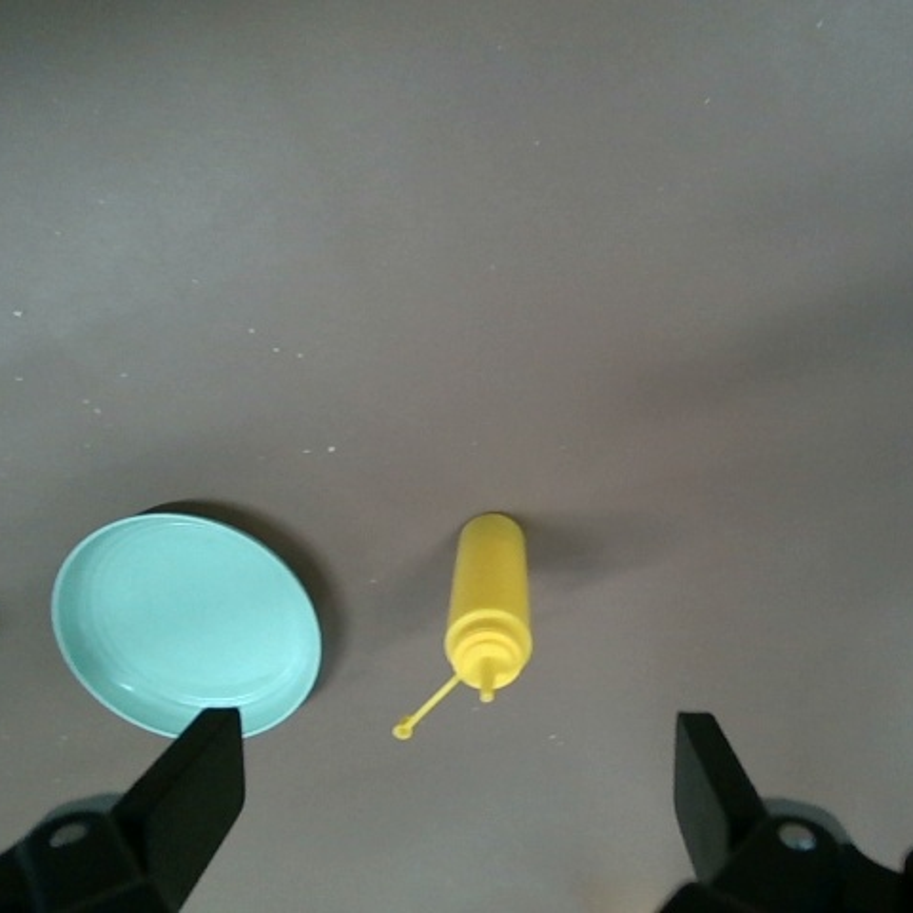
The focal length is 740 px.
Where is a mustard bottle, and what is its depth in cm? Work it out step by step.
Pixel: (487, 605)
Edge pixels: (445, 624), (531, 654)
Size in pixels = √((531 - 445)² + (654 - 624)²) = 91 px
Physical size ≈ 5.1 cm
Distance from the camera = focal length × physical size / size in pixels = 740 × 5.1 / 91 = 41.5 cm
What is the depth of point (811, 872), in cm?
9.6
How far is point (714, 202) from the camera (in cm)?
45.6
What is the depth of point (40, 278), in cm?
48.4
